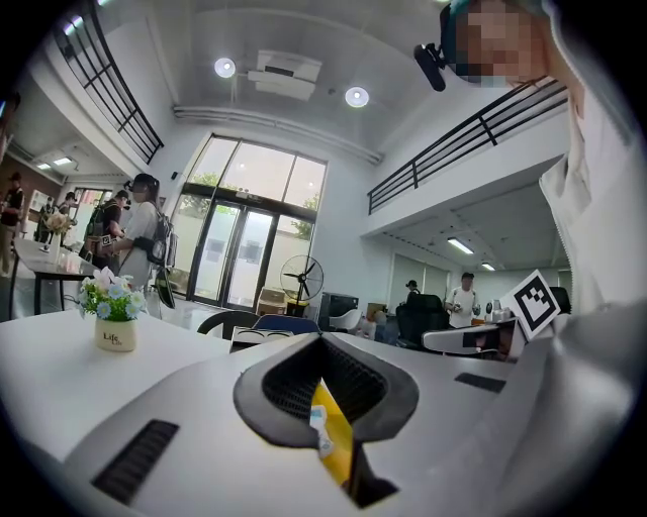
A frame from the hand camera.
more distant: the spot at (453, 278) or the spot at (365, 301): the spot at (453, 278)
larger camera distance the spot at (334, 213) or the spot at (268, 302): the spot at (334, 213)
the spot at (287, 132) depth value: 11.4 feet
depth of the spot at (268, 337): 1.4 feet
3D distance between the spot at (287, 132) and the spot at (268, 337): 16.1 feet
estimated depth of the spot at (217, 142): 10.5 feet
